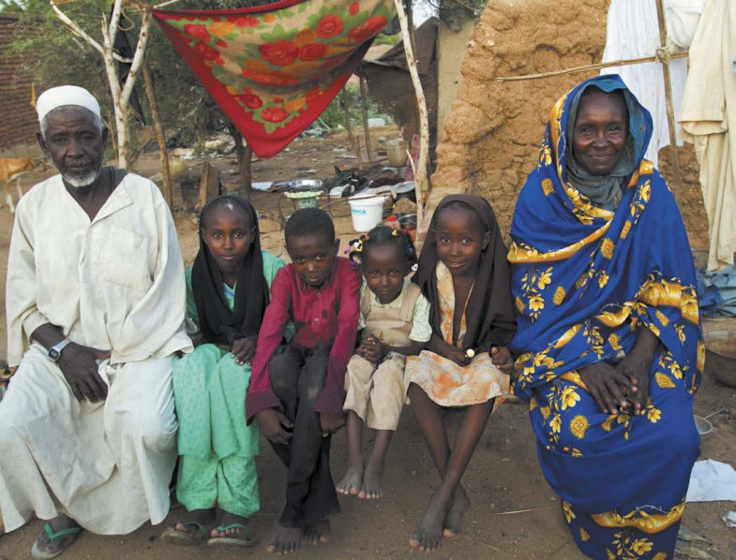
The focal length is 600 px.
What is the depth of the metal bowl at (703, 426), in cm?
330.6
